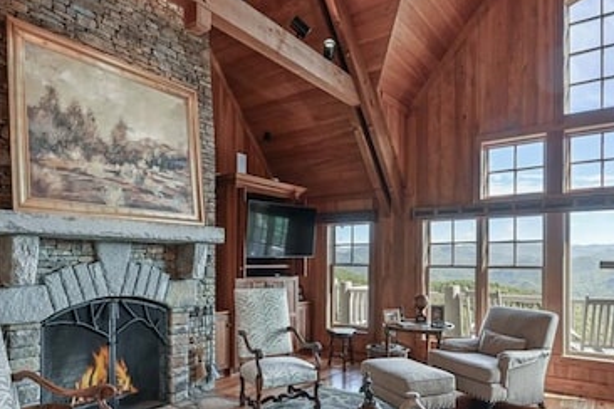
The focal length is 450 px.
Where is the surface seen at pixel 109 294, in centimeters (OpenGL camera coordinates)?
(-163, -75, -358)

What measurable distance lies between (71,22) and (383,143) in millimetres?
3390

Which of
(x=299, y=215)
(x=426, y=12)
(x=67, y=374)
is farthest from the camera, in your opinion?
(x=299, y=215)

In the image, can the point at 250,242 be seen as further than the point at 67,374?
Yes

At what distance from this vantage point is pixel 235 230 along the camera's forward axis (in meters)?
5.28

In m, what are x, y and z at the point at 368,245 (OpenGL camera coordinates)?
(0.84, -0.61, -6.22)

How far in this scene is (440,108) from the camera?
227 inches

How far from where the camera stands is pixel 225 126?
5962mm

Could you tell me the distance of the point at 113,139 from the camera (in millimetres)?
3706

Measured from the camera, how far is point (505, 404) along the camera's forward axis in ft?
13.5

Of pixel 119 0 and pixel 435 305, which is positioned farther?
pixel 435 305

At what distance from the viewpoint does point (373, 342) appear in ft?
19.5

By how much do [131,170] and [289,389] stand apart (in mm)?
2414

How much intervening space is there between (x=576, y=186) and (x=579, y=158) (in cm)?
30

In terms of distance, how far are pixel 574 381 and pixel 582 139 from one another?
256 centimetres

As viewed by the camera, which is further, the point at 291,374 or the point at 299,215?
the point at 299,215

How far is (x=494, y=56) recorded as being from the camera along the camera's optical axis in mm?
5481

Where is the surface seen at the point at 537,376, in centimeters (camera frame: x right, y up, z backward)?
(211, -159, -398)

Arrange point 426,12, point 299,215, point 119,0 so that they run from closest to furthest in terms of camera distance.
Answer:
point 119,0 < point 426,12 < point 299,215

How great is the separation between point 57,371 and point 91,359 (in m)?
0.28

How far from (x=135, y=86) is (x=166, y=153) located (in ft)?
1.98

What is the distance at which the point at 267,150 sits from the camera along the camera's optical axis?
6.47 m

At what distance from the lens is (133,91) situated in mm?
3933
